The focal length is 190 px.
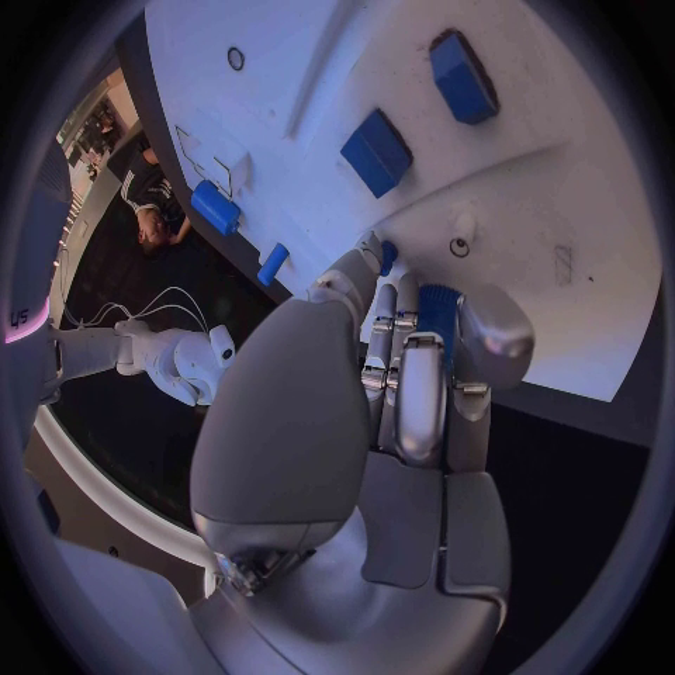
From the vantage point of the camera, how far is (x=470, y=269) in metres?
0.10

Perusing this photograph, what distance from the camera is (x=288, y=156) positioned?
0.10 meters

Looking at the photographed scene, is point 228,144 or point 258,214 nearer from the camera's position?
point 228,144

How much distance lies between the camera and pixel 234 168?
0.12 m

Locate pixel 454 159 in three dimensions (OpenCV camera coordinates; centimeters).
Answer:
(4.4, -5.5, 5.4)

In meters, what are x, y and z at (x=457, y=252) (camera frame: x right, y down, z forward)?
(0.053, -0.031, 0.075)

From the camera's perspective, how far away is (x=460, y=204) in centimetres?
7.1

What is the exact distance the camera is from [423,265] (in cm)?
11.8

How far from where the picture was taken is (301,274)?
0.24 meters

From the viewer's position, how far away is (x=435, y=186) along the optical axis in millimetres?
68

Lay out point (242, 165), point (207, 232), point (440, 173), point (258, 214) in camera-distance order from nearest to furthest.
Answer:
point (440, 173)
point (242, 165)
point (258, 214)
point (207, 232)

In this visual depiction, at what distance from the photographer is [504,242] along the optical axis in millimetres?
68

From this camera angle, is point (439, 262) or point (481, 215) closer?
point (481, 215)

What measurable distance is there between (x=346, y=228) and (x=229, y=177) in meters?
0.10

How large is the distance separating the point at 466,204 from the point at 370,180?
4.5 centimetres

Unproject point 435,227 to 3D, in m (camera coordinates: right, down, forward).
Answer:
(0.051, -0.048, 0.090)

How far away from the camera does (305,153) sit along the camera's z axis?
95mm

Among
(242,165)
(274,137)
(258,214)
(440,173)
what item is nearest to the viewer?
(440,173)

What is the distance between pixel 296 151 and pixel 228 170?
2.50 inches

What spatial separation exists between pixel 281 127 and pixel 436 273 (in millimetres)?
120

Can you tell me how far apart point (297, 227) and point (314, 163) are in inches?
2.97

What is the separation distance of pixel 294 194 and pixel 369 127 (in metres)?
0.10

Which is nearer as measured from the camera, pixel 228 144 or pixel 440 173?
pixel 440 173
